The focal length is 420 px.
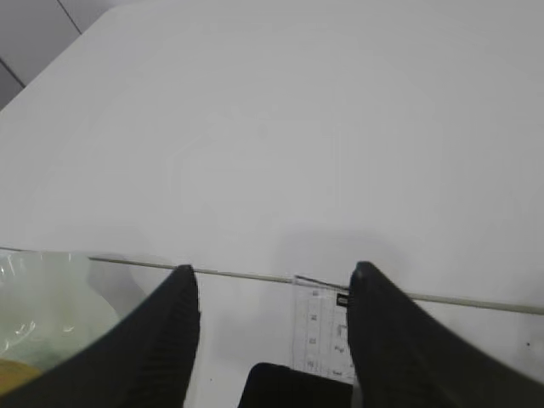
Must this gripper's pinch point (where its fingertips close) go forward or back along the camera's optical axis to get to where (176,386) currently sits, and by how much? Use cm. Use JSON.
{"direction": "back", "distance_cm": 2.4}

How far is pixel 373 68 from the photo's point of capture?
45.9 centimetres

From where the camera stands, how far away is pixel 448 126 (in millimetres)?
365

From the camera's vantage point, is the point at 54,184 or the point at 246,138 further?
the point at 54,184

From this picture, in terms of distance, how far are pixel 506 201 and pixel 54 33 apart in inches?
41.65

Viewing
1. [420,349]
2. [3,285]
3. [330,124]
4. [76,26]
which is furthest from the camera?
[76,26]

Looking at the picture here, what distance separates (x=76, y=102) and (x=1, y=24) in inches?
23.32

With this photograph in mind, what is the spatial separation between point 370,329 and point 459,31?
448 mm

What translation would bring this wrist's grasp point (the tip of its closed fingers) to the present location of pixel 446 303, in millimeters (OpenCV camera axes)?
(109, 46, 141)

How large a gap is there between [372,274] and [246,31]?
22.78 inches

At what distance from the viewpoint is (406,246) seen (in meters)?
0.299

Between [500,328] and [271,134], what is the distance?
10.77 inches

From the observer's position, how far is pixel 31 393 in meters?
0.062

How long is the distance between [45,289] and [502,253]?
13.43 inches

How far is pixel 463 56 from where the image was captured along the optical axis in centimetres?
42.4

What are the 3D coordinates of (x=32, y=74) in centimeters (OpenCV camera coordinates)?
(-65.9, -31.1, 115.1)

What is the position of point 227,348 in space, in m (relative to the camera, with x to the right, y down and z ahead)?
(-0.032, 0.111, 0.290)

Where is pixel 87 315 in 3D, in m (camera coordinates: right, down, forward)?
(-0.138, 0.095, 0.313)

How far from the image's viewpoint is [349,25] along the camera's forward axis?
54.0cm

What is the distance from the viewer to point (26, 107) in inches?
27.59

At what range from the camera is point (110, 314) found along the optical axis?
0.922 feet

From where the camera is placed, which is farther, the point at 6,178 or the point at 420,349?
the point at 6,178

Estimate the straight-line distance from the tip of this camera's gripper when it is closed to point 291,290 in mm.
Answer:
190

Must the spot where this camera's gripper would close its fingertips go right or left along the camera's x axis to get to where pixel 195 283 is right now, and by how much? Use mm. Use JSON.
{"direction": "left", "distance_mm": 20}

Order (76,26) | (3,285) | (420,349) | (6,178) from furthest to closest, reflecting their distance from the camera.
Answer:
(76,26) → (6,178) → (3,285) → (420,349)

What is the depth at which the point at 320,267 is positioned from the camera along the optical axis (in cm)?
30.9

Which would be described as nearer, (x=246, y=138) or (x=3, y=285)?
(x=3, y=285)
